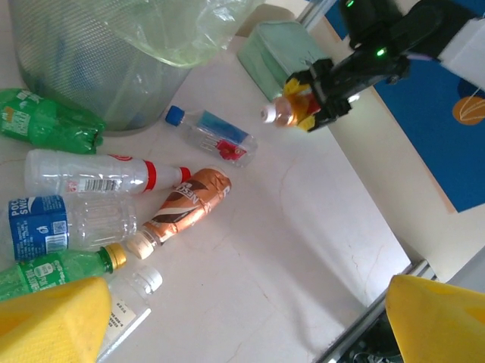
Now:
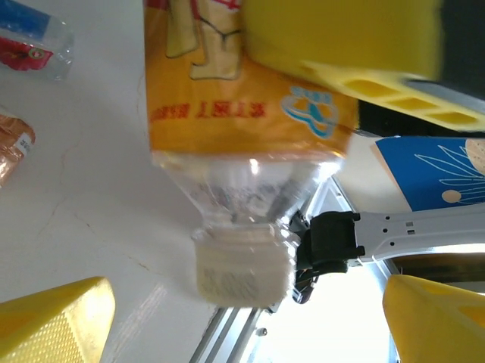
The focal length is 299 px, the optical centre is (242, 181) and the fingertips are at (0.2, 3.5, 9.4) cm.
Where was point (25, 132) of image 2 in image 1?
[228, 186]
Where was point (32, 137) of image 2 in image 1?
[229, 190]
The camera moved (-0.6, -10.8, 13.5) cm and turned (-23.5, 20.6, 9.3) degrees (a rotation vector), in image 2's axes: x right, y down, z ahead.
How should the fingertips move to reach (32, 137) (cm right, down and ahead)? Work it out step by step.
Match in image 1: (229, 190)
Lens distortion: small
Corrected for the turn = (229, 190) rotated by (23.5, -20.6, -9.3) degrees = (98, 68)
Disparity in y = 68 - 137 = -69 px
Pixels from centre = 68 - 181 = -113 px
Depth = (focal length * move down - pixels from centre * move ahead) / disparity = (299 * (-10.8) - (-113) * 13.5) / (-69) = (-3229.2 - (-1525.5)) / (-69) = -1703.7 / (-69) = 24.7 cm
Right of the camera ~ -17.7 cm
Down from the camera ~ -3.7 cm
Offset = (right, down, depth) - fingertips = (-17.7, -3.7, 24.7) - (0.2, 3.5, 9.4) = (-17.9, -7.2, 15.3) cm
If I closed now, would that point be between the fingertips? no
